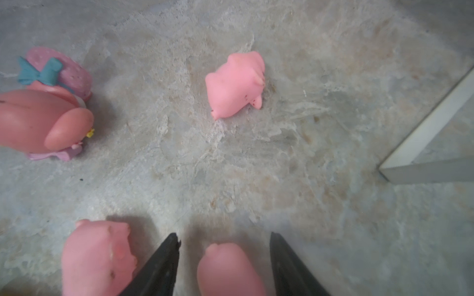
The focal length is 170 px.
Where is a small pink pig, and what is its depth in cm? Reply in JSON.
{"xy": [236, 83], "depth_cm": 10.4}
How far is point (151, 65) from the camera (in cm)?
13.7
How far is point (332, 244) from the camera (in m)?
0.107
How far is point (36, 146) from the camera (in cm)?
9.6
